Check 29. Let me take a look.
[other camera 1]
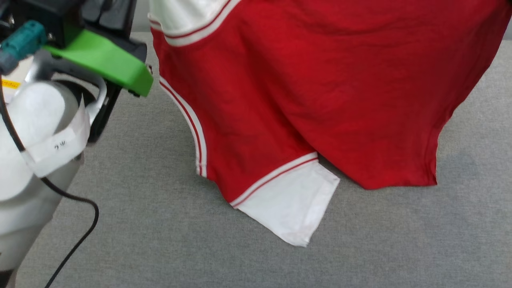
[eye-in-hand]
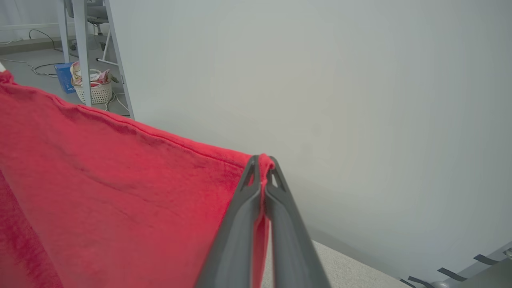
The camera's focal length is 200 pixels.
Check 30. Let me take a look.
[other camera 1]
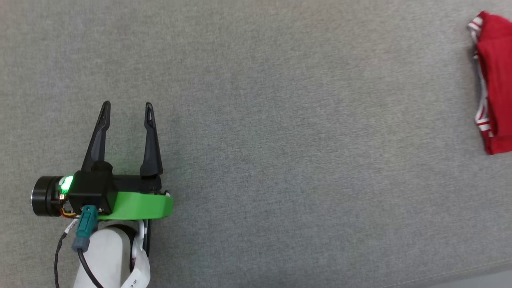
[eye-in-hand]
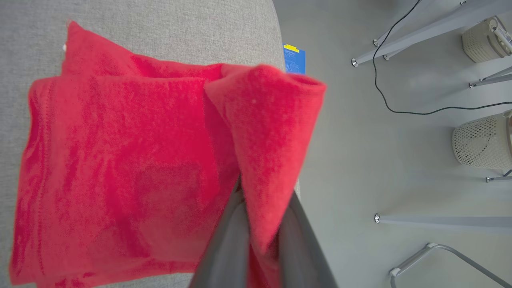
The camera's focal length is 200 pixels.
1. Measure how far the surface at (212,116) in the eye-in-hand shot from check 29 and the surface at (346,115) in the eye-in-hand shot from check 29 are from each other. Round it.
15 inches
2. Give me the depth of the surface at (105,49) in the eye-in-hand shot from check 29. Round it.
86 inches
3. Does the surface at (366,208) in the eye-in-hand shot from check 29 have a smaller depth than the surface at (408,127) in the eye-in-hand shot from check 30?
yes
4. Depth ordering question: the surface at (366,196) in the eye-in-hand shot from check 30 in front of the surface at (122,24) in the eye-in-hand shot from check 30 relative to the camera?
no
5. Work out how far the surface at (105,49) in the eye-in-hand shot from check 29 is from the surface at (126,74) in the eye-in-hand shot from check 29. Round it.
83 inches
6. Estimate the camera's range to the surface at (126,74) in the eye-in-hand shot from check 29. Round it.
28 inches
